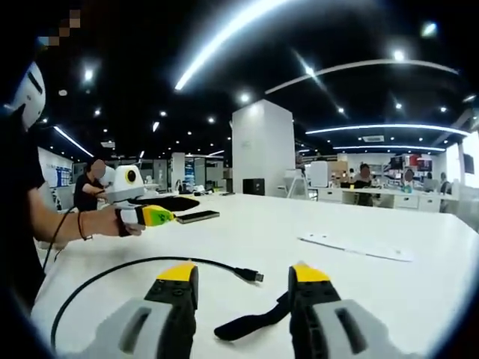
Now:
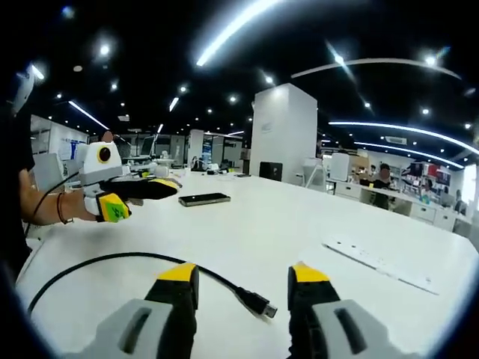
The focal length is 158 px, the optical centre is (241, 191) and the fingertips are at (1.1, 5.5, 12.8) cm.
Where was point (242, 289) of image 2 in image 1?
[238, 268]
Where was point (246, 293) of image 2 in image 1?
[241, 270]
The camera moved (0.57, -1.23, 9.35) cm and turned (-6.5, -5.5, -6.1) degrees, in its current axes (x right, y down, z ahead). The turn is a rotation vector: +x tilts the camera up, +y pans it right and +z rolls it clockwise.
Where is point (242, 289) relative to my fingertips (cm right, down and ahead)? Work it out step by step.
In image 1: (238, 268)
Lens distortion: too large to triangulate
Estimated depth ≈ 15.2 cm
Right of the camera ≈ 0.2 cm
Down from the camera ≈ 11.0 cm
From the fingertips = (right, down, depth) − fingertips = (0.2, 11.0, 15.2) − (1.1, 5.5, 12.8) = (-0.9, 5.5, 2.4) cm
Between the fingers? no
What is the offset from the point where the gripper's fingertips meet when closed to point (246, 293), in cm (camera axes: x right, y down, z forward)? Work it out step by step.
In image 1: (241, 270)
Lens distortion: too large to triangulate
Estimated depth ≈ 14.4 cm
Right of the camera ≈ 0.6 cm
Down from the camera ≈ 11.1 cm
From the fingertips = (right, down, depth) − fingertips = (0.6, 11.1, 14.4) − (1.1, 5.5, 12.8) = (-0.5, 5.6, 1.6) cm
Between the fingers? no
